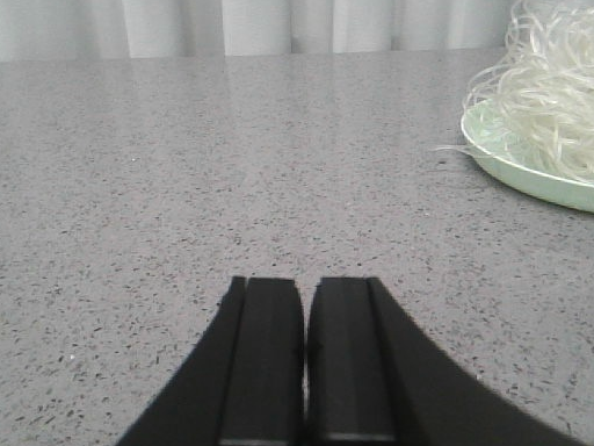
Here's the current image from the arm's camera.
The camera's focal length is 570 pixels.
the plate located at column 550, row 180/the point at column 291, row 294 farther from lens	the plate located at column 550, row 180
depth at the point at column 245, row 381	8 centimeters
front-most of the point at column 38, row 306, the point at column 392, row 131	the point at column 38, row 306
